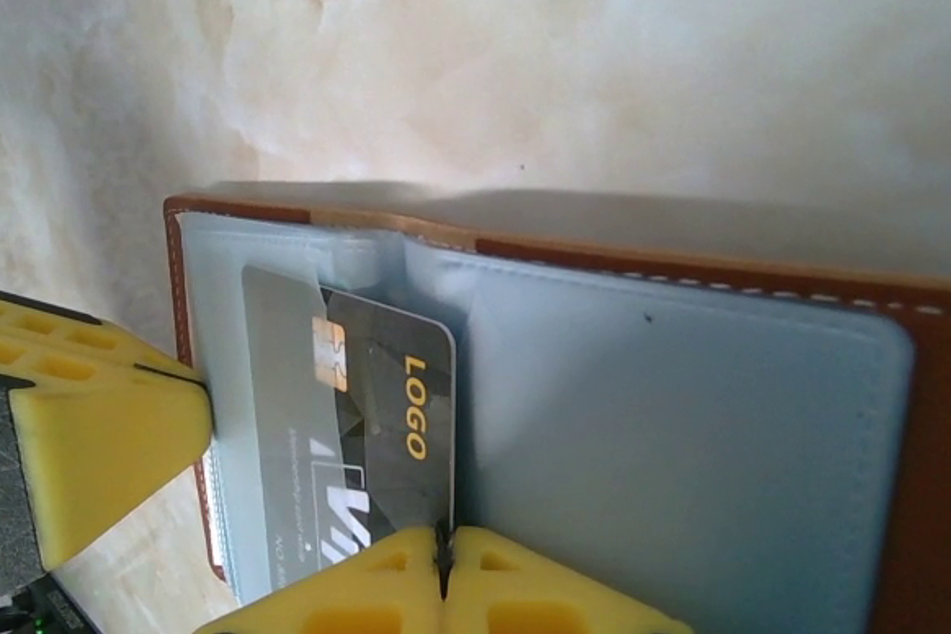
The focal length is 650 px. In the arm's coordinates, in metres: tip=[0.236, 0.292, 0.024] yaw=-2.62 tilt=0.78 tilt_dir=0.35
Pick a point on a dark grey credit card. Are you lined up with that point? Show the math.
Dark grey credit card: at (386, 396)
Where the gripper would land if lowered straight down: (509, 519)
Offset right in the image ≈ -0.015 m
Offset up in the image ≈ 0.020 m
Image right, in the arm's axes = (cos(yaw), sin(yaw)) = (cos(-2.62), sin(-2.62)) = (-0.867, -0.498)
Image up, in the arm's axes = (-sin(yaw), cos(yaw)) = (0.498, -0.867)
Move = offset right × image right + offset up × image up = -0.015 × (-0.867, -0.498) + 0.020 × (0.498, -0.867) = (0.023, -0.010) m
Target = tip + move = (0.236, 0.292) + (0.023, -0.010) = (0.259, 0.282) m
Length of the move = √(0.023² + (-0.010)²) = 0.025 m
Lined up (within 0.02 m)? 0.025 ≥ 0.02, so no
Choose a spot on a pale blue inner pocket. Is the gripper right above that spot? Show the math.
Pale blue inner pocket: at (705, 445)
Where the gripper would land if lowered straight down: (509, 519)
Offset right in the image ≈ 0.031 m
Offset up in the image ≈ 0.028 m
Image right, in the arm's axes = (cos(yaw), sin(yaw)) = (cos(-2.62), sin(-2.62)) = (-0.867, -0.498)
Image up, in the arm's axes = (-sin(yaw), cos(yaw)) = (0.498, -0.867)
Move = offset right × image right + offset up × image up = 0.031 × (-0.867, -0.498) + 0.028 × (0.498, -0.867) = (-0.013, -0.040) m
Target = tip + move = (0.236, 0.292) + (-0.013, -0.040) = (0.223, 0.252) m
Length of the move = √((-0.013)² + (-0.040)²) = 0.042 m
Lined up (within 0.02 m)? 0.042 ≥ 0.02, so no
